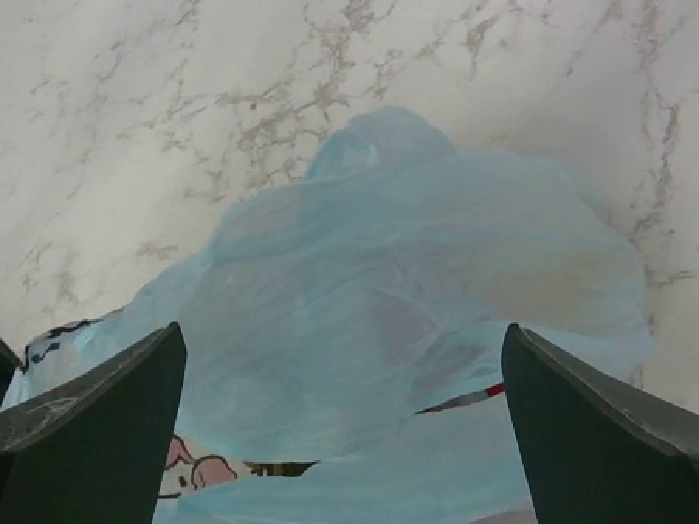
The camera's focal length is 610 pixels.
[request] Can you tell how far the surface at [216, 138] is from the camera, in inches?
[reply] about 19.8 inches
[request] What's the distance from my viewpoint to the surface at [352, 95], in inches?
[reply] about 18.5 inches
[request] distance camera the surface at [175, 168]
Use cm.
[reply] about 51.1 centimeters
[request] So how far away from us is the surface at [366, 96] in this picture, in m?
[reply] about 0.466 meters
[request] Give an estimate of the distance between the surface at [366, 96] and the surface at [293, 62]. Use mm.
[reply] about 73 millimeters
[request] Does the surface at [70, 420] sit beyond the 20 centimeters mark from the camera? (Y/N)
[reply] N
